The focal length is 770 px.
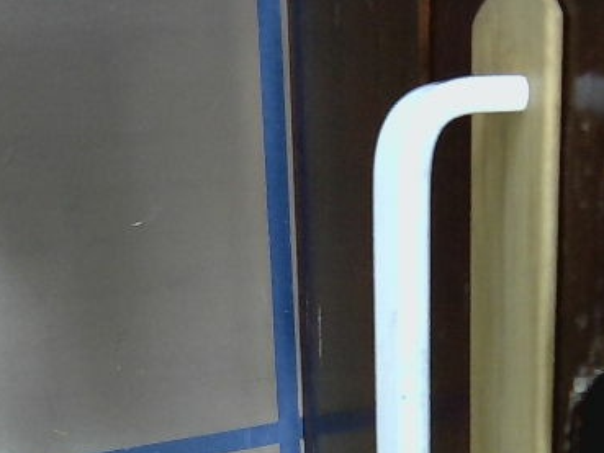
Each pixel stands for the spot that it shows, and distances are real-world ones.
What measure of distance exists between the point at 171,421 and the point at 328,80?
0.15m

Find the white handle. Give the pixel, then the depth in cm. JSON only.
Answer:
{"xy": [400, 383], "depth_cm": 16.1}

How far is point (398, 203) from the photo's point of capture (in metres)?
0.16

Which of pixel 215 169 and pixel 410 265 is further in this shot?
pixel 215 169

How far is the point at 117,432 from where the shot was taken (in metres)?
0.31

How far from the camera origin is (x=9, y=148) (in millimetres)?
290

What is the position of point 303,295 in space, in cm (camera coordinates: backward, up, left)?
(-31.9, -2.9, -0.1)

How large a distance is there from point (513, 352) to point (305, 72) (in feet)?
0.52

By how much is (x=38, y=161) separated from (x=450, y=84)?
18.7 centimetres

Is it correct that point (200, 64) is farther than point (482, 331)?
Yes

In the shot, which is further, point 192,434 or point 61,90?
point 192,434

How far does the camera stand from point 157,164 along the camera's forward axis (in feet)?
1.00

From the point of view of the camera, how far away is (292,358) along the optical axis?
12.99 inches

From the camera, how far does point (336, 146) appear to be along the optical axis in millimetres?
274

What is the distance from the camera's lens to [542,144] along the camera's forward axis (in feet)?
0.52

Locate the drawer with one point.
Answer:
[347, 219]

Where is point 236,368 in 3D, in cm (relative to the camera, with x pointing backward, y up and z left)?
(-32.4, -6.1, 2.8)

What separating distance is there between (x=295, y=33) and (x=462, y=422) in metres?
0.17

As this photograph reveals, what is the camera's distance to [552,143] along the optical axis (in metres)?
0.16
